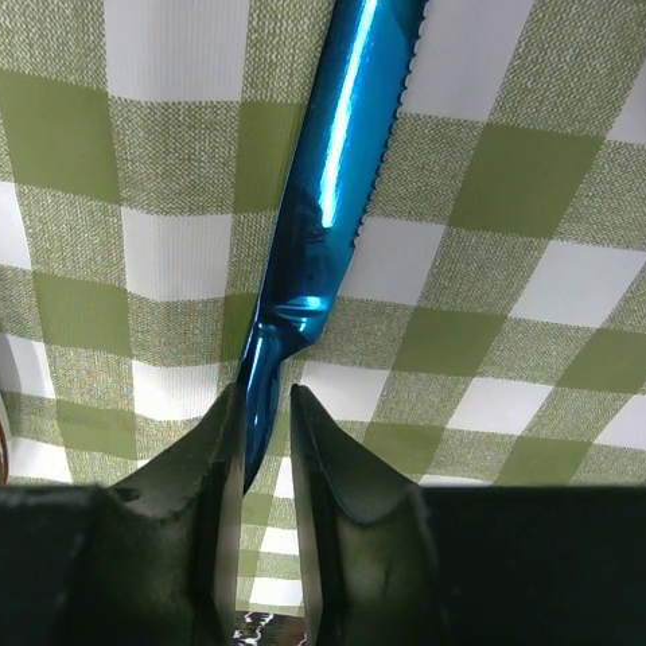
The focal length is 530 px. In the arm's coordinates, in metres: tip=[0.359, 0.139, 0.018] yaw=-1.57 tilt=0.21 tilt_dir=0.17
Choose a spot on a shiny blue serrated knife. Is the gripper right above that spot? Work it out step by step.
Shiny blue serrated knife: pixel (370, 39)
Spot straight below the gripper: (267, 394)
Error right in the image: about 0.020 m
Error up in the image: about 0.090 m
Image right, in the arm's axes = (cos(yaw), sin(yaw)) = (cos(-1.57), sin(-1.57)) = (0.001, -1.000)
Image up, in the arm's axes = (-sin(yaw), cos(yaw)) = (1.000, 0.001)
Move = error right * image right + error up * image up = 0.020 * (0.001, -1.000) + 0.090 * (1.000, 0.001) = (0.090, -0.020) m
Target = tip + move = (0.359, 0.139) + (0.090, -0.020) = (0.449, 0.119) m
Distance to move = sqrt(0.090^2 + (-0.020)^2) = 0.092 m
Lined up (within 0.02 m)? 0.092 >= 0.02, so no
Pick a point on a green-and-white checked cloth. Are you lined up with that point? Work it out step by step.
Green-and-white checked cloth: pixel (72, 162)
Spot straight below the gripper: (267, 394)
Error right in the image: about -0.041 m
Error up in the image: about 0.067 m
Image right, in the arm's axes = (cos(yaw), sin(yaw)) = (cos(-1.57), sin(-1.57)) = (0.001, -1.000)
Image up, in the arm's axes = (-sin(yaw), cos(yaw)) = (1.000, 0.001)
Move = error right * image right + error up * image up = -0.041 * (0.001, -1.000) + 0.067 * (1.000, 0.001) = (0.067, 0.041) m
Target = tip + move = (0.359, 0.139) + (0.067, 0.041) = (0.426, 0.180) m
Distance to move = sqrt(0.067^2 + 0.041^2) = 0.079 m
Lined up (within 0.02 m)? 0.079 >= 0.02, so no
